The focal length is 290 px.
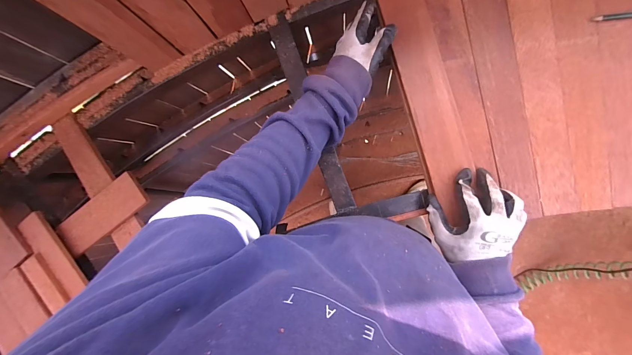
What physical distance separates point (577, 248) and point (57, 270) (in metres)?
1.68

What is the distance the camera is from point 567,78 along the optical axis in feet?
1.39

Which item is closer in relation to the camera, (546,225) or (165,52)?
(165,52)

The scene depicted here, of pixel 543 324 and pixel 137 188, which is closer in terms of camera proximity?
pixel 137 188

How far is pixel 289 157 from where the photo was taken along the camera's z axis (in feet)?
1.21

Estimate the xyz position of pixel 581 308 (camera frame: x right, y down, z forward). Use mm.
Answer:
(1105, 546, 1202)

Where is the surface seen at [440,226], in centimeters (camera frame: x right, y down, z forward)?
(17.8, 7.0, 41.2)

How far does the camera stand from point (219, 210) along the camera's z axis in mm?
300

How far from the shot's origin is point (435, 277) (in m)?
0.30

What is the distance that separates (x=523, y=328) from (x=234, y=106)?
2.319 feet

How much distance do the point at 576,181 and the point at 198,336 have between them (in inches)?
20.68

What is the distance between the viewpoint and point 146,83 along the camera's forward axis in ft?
1.69

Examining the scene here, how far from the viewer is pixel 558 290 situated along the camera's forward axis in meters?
1.20

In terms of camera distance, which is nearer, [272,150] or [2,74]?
[272,150]

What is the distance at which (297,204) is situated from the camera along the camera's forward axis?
4.373 feet

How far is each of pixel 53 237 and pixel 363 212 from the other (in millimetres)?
532

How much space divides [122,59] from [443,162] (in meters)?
0.54

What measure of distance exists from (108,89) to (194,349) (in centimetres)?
53.1

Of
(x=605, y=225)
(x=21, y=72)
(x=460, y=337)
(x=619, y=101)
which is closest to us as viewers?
(x=460, y=337)

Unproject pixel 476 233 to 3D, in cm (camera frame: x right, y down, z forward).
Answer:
(20.8, 7.2, 37.4)

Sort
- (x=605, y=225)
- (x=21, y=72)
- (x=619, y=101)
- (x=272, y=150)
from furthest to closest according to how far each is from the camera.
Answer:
(x=605, y=225)
(x=21, y=72)
(x=619, y=101)
(x=272, y=150)

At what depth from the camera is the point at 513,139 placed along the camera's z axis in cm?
43.3

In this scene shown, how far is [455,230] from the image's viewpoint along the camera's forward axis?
404 mm
